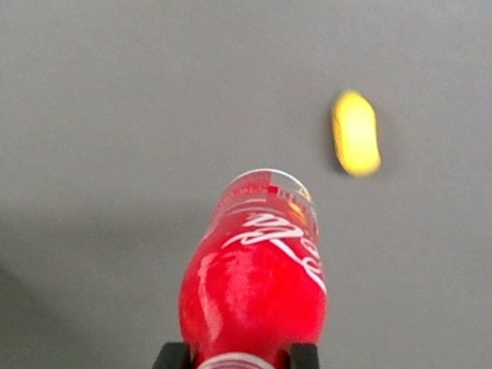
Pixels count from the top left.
(1) If the coke bottle near (251, 285) drifted to the left in the image and the yellow lemon didn't move, would the two get closer horizontally?
[A] yes [B] no
Solution: B
(2) If a sheet were pulled sideways across the picture so it covered the coke bottle near (251, 285) before the yellow lemon, which side would it come from, right or left?
[A] right [B] left
Solution: B
(3) Using a depth slice that isolates whichever of the yellow lemon and the coke bottle near (251, 285) is nearer, would the slice contain the coke bottle near (251, 285)?
[A] no [B] yes
Solution: B
(4) If you scatter-plot the objects' pixel coordinates on matplotlib's default y-up axes without inverting them, which of the coke bottle near (251, 285) or the yellow lemon is plotted lower?
[A] the yellow lemon [B] the coke bottle
Solution: A
(5) Switching sharp focus from the yellow lemon to the coke bottle near (251, 285), should the focus distance move farther or nearer?
[A] farther [B] nearer
Solution: B
